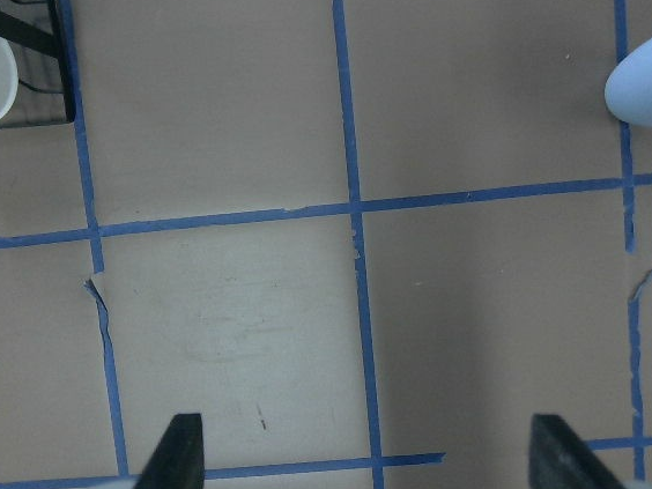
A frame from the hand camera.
quick q: the surface at (105, 437) under 100 centimeters from the cam? True or false?

True

Camera distance of the surface at (157, 94)?

47.7 centimeters

Give me the depth of the surface at (87, 134).

48.3 centimeters

